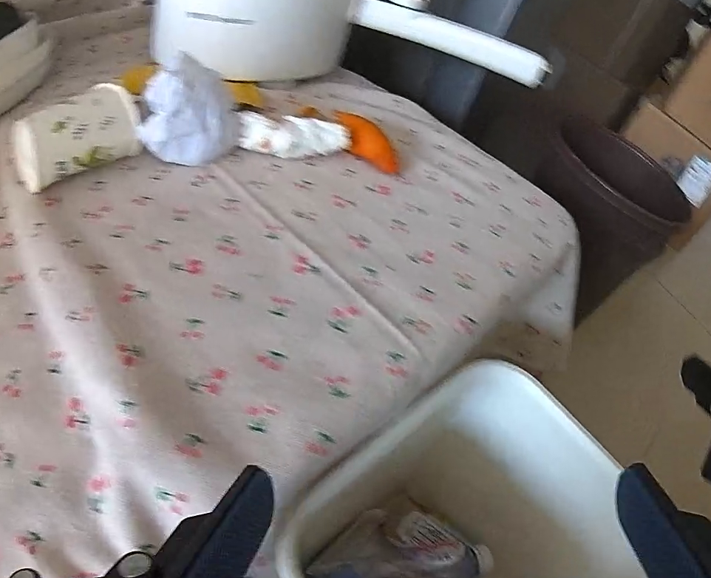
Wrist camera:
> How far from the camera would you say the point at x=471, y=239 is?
31 cm
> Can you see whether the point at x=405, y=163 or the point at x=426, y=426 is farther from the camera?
the point at x=405, y=163
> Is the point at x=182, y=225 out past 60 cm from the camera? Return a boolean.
false
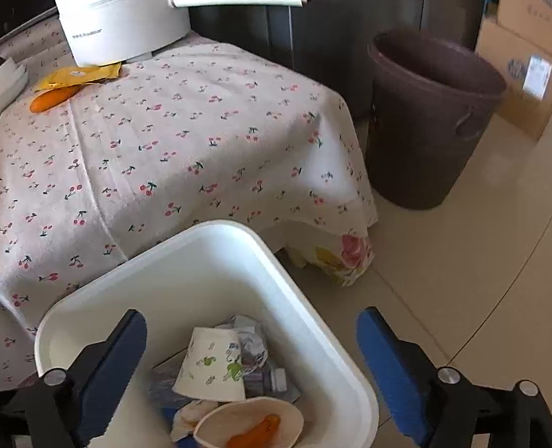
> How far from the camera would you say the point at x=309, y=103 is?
28 cm
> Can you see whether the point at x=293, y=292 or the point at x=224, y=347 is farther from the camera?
the point at x=224, y=347
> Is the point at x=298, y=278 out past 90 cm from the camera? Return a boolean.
false
